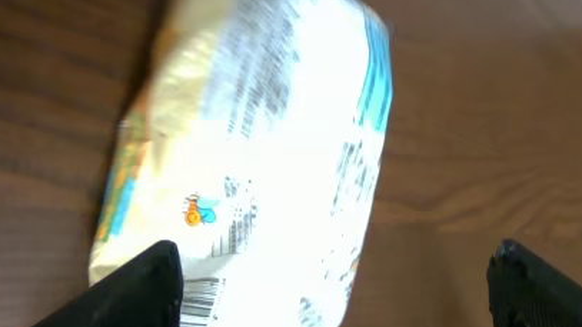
[request] Moving your eyes upward from the bottom of the picture, which do you hit first: the packet at column 272, row 132 or the printed barcode at column 200, row 302?
[reply] The printed barcode.
[request] A caption banner slides in from one edge of the photo. From which edge, bottom or top, must it come to cover the printed barcode at column 200, row 302 before the packet at column 272, row 132?
[reply] Bottom.
